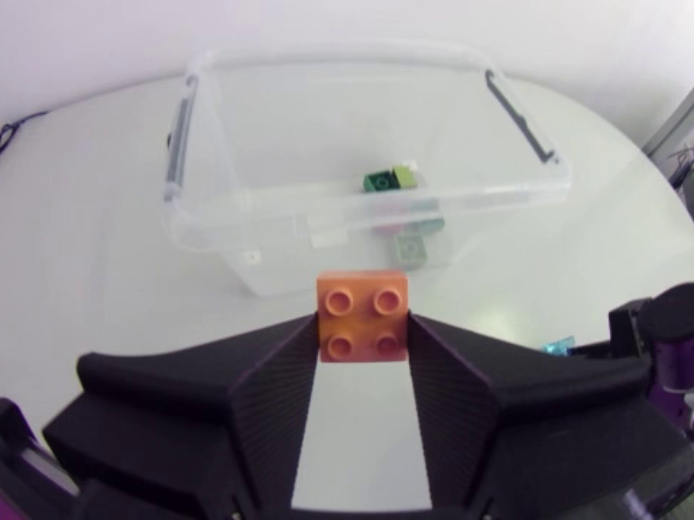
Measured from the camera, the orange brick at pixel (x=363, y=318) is 4.2 in away.
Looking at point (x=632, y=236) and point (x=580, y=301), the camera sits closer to point (x=580, y=301).
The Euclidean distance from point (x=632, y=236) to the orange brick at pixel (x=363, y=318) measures 23.6 in.
